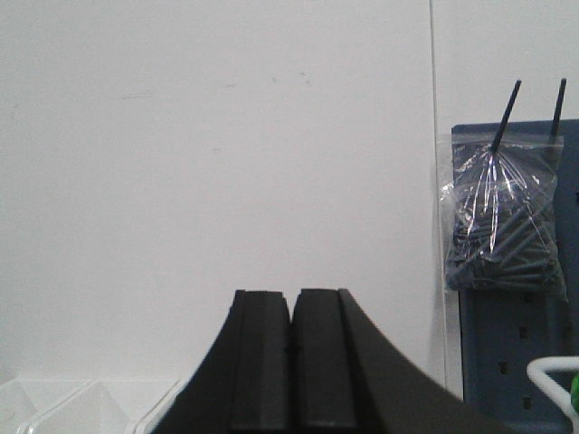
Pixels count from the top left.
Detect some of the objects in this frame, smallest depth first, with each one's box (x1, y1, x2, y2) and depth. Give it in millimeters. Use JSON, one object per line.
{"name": "green object", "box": [570, 373, 579, 413], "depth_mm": 467}
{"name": "clear plastic bag", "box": [441, 134, 566, 300], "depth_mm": 690}
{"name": "blue pegboard", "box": [452, 119, 579, 434], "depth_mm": 731}
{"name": "white plastic bin", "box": [28, 380, 178, 434], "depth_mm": 800}
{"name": "white plastic bin", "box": [0, 379, 89, 434], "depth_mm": 811}

